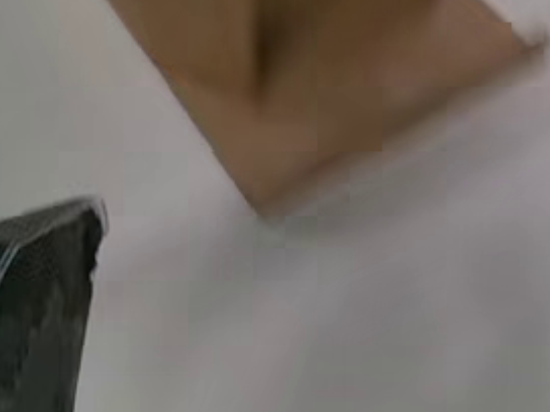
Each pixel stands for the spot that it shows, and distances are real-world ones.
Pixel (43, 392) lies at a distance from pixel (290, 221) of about twelve centimetres.
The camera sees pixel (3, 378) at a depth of seven centimetres.
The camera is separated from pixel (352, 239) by nineteen centimetres.
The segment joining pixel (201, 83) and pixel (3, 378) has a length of sixteen centimetres.
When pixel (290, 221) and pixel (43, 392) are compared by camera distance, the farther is pixel (290, 221).
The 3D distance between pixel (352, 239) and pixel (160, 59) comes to eight centimetres.
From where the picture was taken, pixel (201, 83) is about twenty-two centimetres away.
